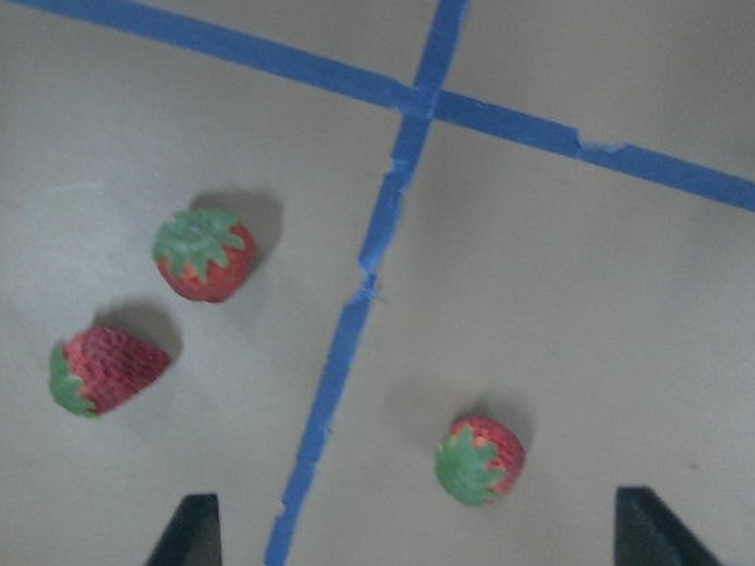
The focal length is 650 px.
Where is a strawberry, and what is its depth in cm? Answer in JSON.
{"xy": [102, 366], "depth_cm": 21.8}
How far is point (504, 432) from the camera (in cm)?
23.9
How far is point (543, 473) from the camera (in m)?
0.263
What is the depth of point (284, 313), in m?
0.239
